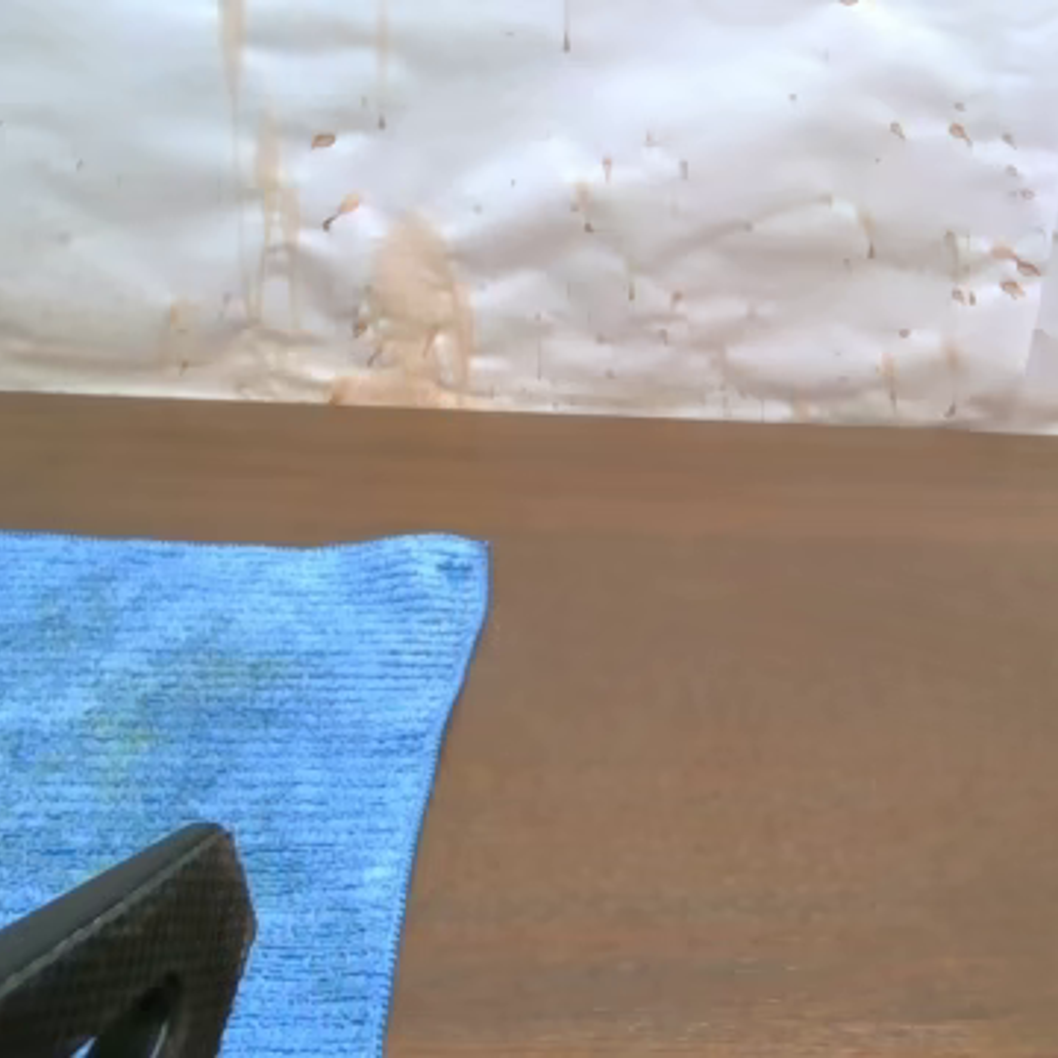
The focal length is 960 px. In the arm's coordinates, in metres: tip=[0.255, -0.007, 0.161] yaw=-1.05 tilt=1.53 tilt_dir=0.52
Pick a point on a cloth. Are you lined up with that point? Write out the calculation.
Cloth: pixel (36, 695)
Spot straight below the gripper: below the image
Offset right in the image ≈ -0.241 m
Offset up in the image ≈ 0.201 m
Image right, in the arm's axes = (cos(yaw), sin(yaw)) = (cos(-1.05), sin(-1.05)) = (0.498, -0.867)
Image up, in the arm's axes = (-sin(yaw), cos(yaw)) = (0.867, 0.498)
Move = offset right × image right + offset up × image up = -0.241 × (0.498, -0.867) + 0.201 × (0.867, 0.498) = (0.054, 0.309) m
Target = tip + move = (0.255, -0.007) + (0.054, 0.309) = (0.309, 0.302) m
Length of the move = √(0.054² + 0.309²) = 0.314 m
Lined up (within 0.02 m)? 0.314 ≥ 0.02, so no
